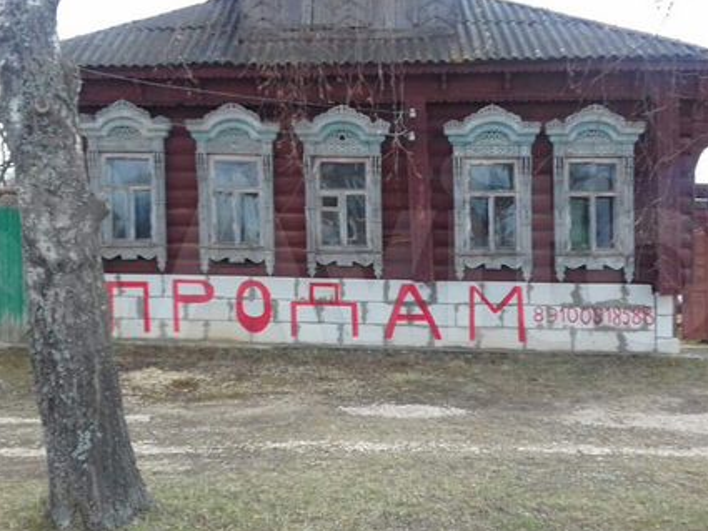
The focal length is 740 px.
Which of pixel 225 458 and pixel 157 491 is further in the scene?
pixel 225 458

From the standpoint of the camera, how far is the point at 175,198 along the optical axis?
1047 cm

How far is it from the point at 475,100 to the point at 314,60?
2395 mm

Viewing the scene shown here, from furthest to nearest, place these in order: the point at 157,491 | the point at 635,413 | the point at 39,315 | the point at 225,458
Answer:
the point at 635,413 > the point at 225,458 > the point at 157,491 > the point at 39,315

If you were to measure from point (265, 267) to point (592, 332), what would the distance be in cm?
460

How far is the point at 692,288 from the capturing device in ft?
39.0

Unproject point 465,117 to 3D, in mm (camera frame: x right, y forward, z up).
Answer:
(1520, 10212, 2032)

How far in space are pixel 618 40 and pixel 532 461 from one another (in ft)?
22.8

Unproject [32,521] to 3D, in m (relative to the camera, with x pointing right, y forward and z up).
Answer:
(-1.64, 3.71, -1.31)

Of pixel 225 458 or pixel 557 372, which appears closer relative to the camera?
pixel 225 458

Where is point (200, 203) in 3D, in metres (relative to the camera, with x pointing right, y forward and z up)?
(-2.18, 10.41, 0.88)

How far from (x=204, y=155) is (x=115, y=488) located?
7269mm

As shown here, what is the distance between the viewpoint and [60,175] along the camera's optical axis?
11.6ft

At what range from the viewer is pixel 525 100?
1013 cm

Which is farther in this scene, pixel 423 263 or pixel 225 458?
pixel 423 263

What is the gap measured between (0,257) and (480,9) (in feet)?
26.3

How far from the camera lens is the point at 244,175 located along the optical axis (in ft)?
34.3

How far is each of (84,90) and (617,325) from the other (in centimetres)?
809

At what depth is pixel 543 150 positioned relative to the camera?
33.9 feet

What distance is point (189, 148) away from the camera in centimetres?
1042

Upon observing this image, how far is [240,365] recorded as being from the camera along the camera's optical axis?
9470mm

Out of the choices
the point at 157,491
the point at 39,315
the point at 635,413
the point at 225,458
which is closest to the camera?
the point at 39,315

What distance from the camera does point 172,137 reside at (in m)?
10.4
